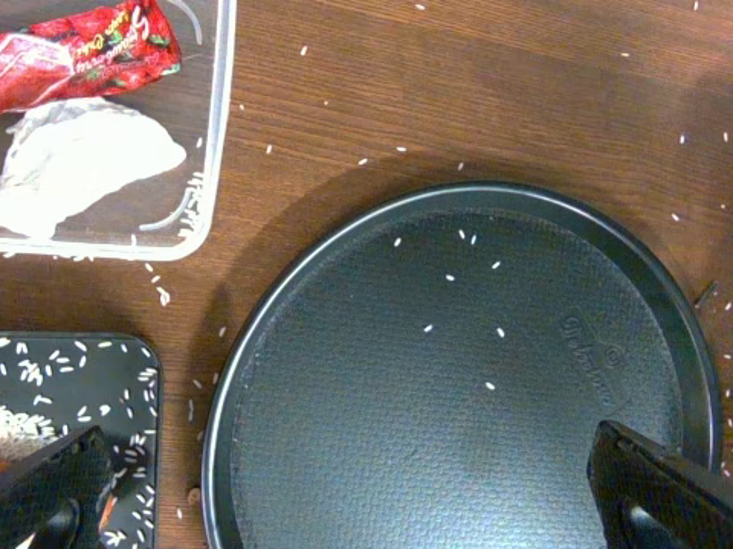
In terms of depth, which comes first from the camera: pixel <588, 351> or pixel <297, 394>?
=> pixel <297, 394>
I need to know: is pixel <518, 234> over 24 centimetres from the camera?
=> yes
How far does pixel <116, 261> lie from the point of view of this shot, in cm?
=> 29.3 centimetres
